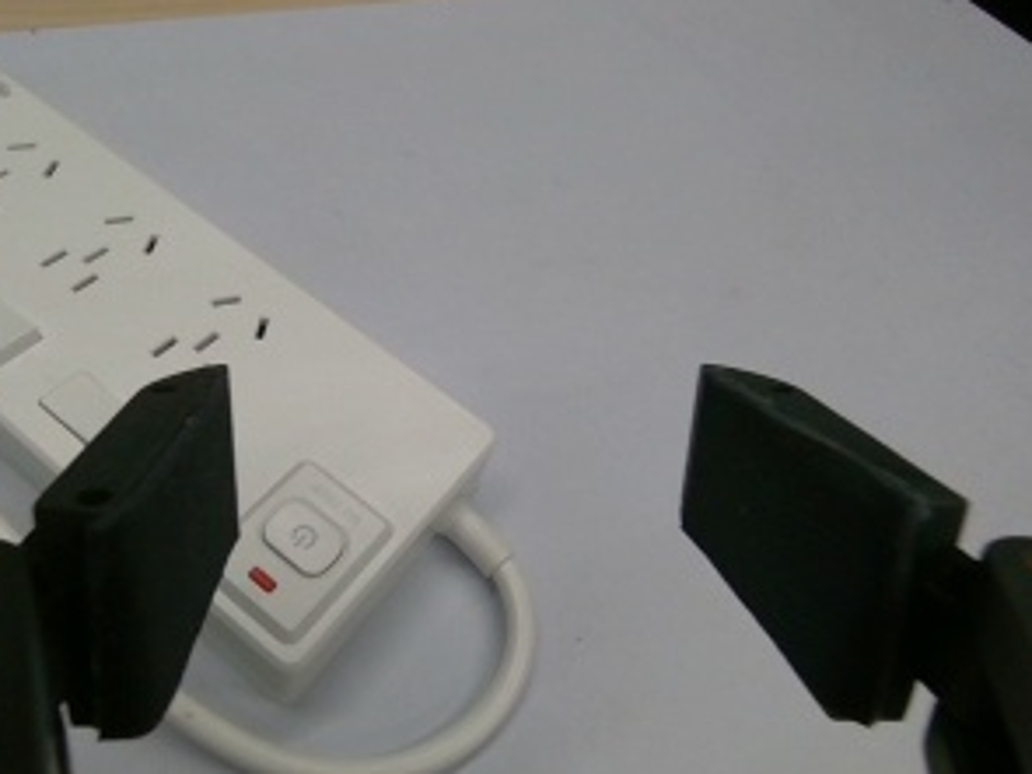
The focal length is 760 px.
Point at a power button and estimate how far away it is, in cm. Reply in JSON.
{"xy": [302, 534], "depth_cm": 17.8}
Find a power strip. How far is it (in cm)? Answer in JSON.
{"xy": [43, 281], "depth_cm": 20.8}
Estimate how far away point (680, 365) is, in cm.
27.5
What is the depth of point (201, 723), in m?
0.17
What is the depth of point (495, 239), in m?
0.29
